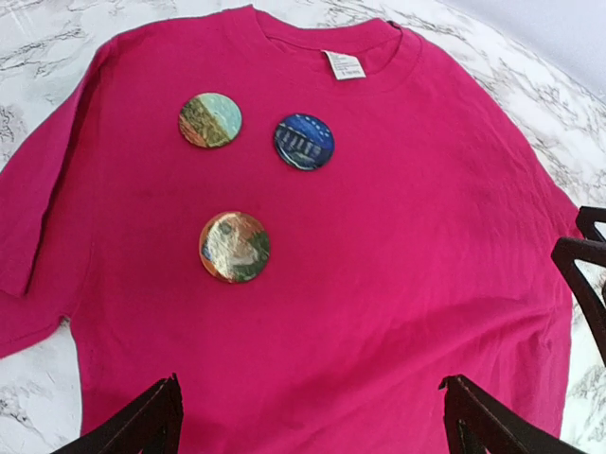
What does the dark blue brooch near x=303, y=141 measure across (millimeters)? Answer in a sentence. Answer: In reality, the dark blue brooch near x=303, y=141 is 42 millimeters wide.
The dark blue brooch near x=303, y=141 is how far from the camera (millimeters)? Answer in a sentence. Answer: From the lens, the dark blue brooch near x=303, y=141 is about 216 millimeters away.
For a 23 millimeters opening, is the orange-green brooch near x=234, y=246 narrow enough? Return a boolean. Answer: false
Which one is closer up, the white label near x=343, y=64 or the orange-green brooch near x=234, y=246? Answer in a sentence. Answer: For the white label near x=343, y=64 versus the orange-green brooch near x=234, y=246, closer to the camera is the orange-green brooch.
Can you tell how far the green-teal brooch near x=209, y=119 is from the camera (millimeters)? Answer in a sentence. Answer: The depth of the green-teal brooch near x=209, y=119 is 202 millimeters.
